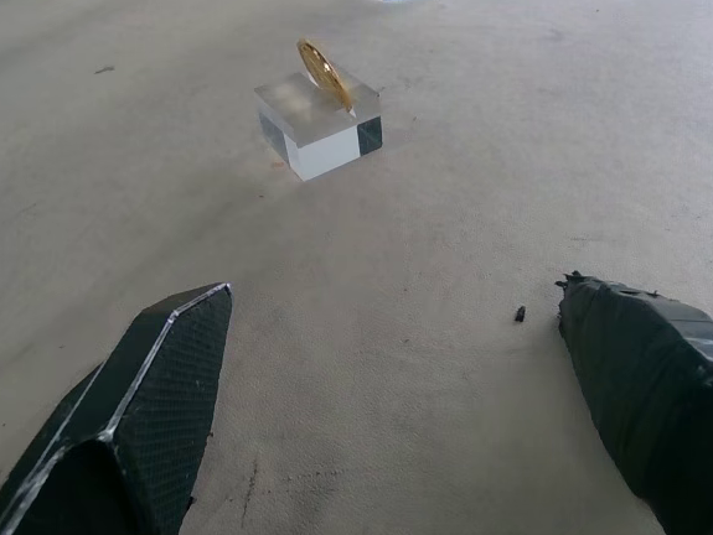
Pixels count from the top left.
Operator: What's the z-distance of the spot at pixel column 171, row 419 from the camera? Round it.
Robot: Around 7 cm.
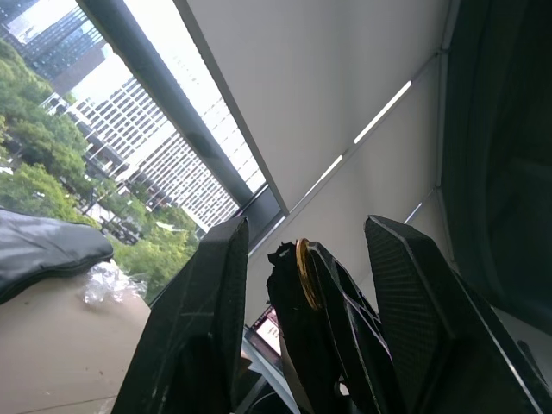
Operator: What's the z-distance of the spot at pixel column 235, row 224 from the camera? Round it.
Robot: Around 9 cm.
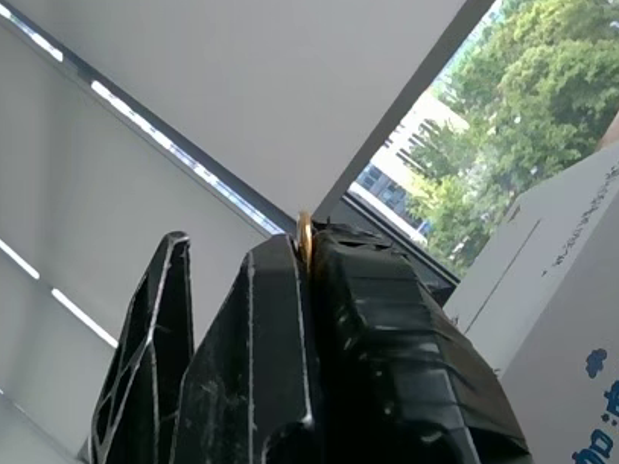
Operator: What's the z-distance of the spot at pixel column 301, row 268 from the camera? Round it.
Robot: Around 8 cm.
